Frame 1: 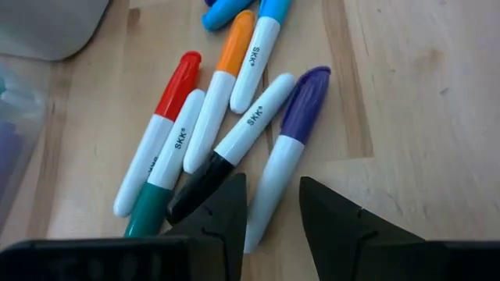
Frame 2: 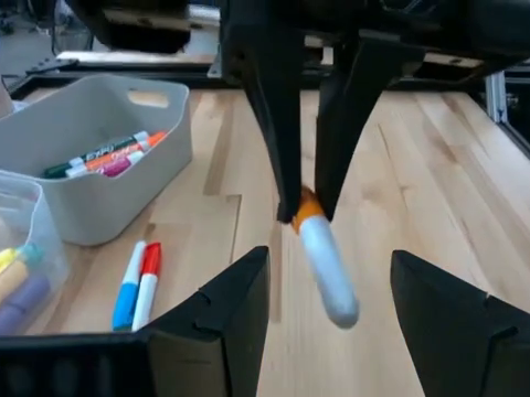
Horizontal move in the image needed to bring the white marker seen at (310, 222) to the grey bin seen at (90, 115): left.
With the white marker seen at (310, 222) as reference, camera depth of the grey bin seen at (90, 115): farther.
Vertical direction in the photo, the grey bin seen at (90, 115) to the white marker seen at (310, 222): down.
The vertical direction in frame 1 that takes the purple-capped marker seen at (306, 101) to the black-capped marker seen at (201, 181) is down.
